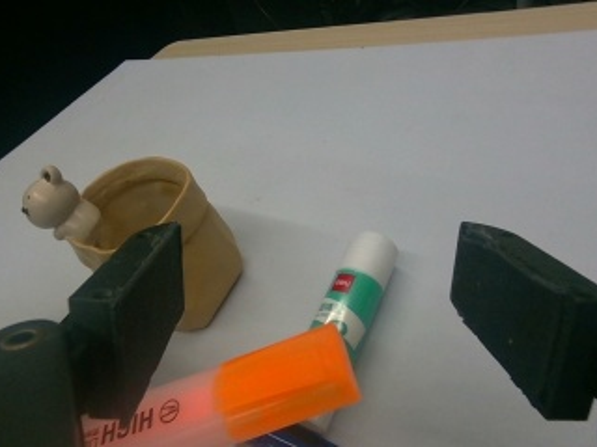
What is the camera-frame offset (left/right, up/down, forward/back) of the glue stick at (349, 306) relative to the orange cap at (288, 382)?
Right 29 millimeters / up 8 millimeters / forward 68 millimeters.
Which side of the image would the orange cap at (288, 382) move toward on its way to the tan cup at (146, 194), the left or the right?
Left.
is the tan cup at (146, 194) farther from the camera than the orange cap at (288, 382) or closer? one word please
Farther.
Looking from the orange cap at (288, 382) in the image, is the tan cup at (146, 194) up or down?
Up.
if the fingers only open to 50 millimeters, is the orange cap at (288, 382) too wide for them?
No.
